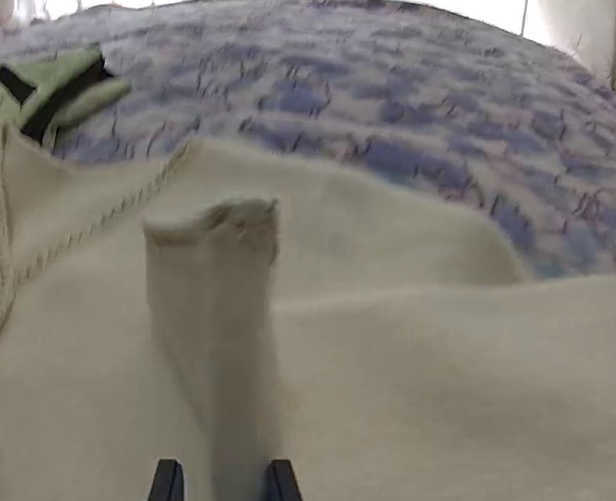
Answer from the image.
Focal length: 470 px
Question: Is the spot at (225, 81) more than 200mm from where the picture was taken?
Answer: Yes

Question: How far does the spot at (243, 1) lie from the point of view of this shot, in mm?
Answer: From the viewpoint of this photo, the spot at (243, 1) is 985mm away.

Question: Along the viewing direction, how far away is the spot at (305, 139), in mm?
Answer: In this image, the depth of the spot at (305, 139) is roughly 390mm.

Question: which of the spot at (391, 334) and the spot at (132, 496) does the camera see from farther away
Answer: Comparing how far the spot at (391, 334) and the spot at (132, 496) are from the camera, the farther is the spot at (391, 334).

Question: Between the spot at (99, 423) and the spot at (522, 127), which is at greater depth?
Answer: Ranking the spot at (99, 423) and the spot at (522, 127) by depth, the farther comes out as the spot at (522, 127).

